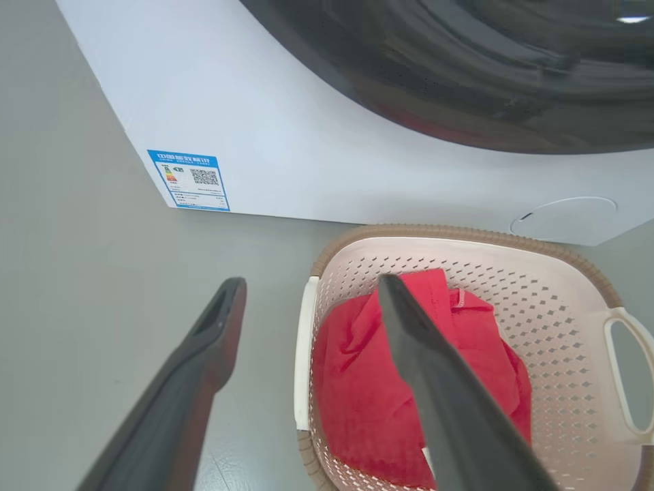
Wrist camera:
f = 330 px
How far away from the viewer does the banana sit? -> not in the image
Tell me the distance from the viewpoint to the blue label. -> 42.2 centimetres
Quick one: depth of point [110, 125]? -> 56.6 centimetres
